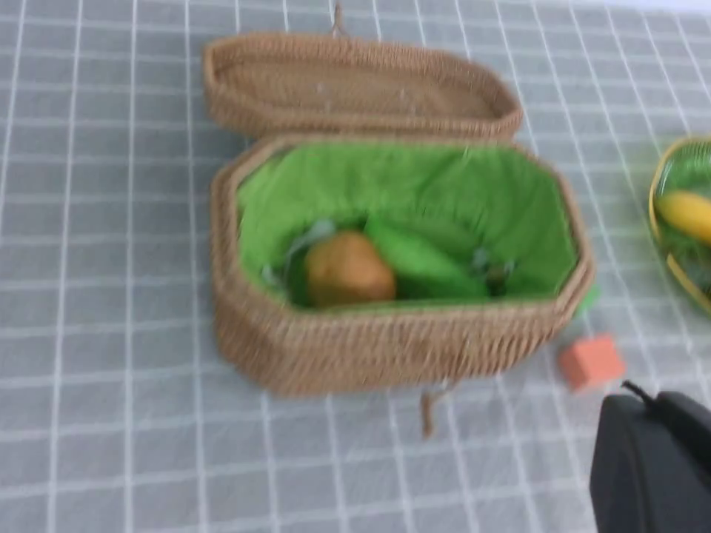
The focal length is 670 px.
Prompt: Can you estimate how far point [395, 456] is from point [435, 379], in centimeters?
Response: 6.7 cm.

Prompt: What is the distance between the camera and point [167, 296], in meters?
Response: 0.544 m.

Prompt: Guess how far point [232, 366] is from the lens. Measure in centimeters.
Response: 52.4 cm.

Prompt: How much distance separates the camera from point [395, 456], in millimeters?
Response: 514 mm.

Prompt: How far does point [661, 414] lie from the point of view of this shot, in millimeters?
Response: 102 mm.

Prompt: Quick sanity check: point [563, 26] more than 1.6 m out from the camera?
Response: No.

